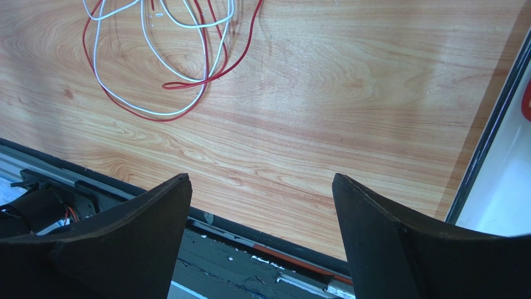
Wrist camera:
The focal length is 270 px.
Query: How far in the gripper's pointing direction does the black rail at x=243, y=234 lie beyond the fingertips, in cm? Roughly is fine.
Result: Approx. 5cm.
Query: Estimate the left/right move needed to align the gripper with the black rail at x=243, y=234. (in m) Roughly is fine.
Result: 0.02m to the left, approximately.
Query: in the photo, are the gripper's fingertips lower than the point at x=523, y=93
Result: Yes.
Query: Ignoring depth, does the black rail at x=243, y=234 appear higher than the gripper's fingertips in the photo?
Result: No.
